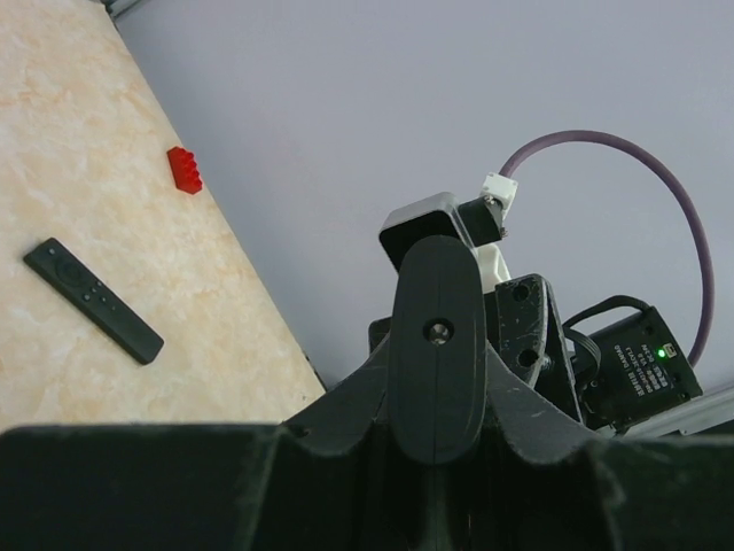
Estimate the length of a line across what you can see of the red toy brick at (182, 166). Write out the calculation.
Physical span ~ 7.0 cm
Opposite edges: (177, 147), (191, 193)
Span in the image = sqrt((191 - 177)**2 + (193 - 147)**2) = 48 px
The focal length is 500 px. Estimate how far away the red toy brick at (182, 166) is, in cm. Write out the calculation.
Depth = focal length * physical span / span in the image = 500 * 7.0 / 48 = 72.9 cm
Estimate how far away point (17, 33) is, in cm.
55.7
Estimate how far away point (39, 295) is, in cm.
44.5
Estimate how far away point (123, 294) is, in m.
0.536
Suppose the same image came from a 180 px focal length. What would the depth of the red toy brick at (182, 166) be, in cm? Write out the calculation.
Depth = focal length * physical span / span in the image = 180 * 7.0 / 48 = 26.2 cm
